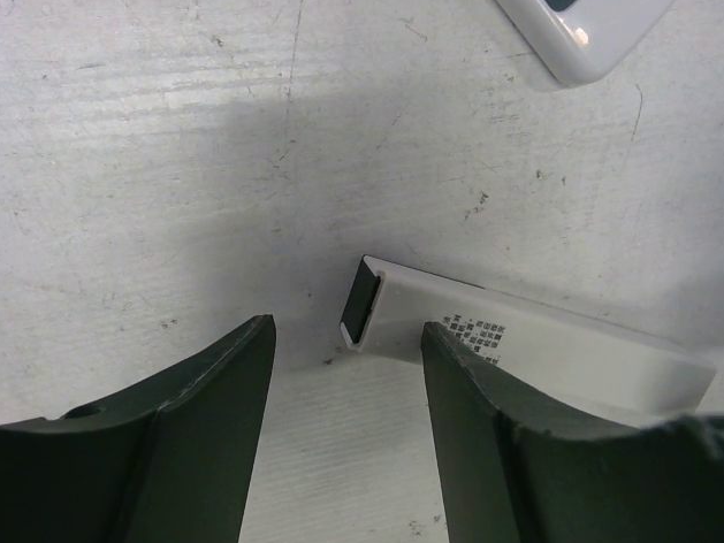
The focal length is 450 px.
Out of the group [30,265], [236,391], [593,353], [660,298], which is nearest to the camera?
[236,391]

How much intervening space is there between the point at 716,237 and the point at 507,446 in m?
0.20

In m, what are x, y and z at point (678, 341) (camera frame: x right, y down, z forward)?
(0.148, 0.033, 0.209)

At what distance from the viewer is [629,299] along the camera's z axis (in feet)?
0.64

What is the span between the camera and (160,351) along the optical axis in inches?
6.26

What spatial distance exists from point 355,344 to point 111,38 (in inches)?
4.60

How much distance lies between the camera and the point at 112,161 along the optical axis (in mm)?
139

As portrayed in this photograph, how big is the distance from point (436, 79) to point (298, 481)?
6.47 inches

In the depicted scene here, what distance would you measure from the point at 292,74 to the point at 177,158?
45mm

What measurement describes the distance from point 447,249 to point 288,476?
0.372 feet

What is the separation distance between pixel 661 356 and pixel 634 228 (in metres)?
0.05

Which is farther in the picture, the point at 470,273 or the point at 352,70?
the point at 470,273

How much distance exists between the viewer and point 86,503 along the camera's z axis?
5.6 centimetres

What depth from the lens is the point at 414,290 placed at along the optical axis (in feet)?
0.48

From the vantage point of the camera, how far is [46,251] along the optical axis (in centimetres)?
14.2

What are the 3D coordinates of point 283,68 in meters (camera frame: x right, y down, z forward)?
(-0.024, -0.063, 0.142)

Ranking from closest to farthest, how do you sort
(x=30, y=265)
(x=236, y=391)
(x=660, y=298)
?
(x=236, y=391) < (x=30, y=265) < (x=660, y=298)

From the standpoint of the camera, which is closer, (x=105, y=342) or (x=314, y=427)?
(x=105, y=342)

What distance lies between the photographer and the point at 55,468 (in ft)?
0.16

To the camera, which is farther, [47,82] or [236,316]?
[236,316]

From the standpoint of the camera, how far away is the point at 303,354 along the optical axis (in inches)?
6.73

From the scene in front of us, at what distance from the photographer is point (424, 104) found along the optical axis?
15.4 cm

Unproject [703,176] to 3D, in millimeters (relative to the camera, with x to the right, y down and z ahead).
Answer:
(142, -39, 186)
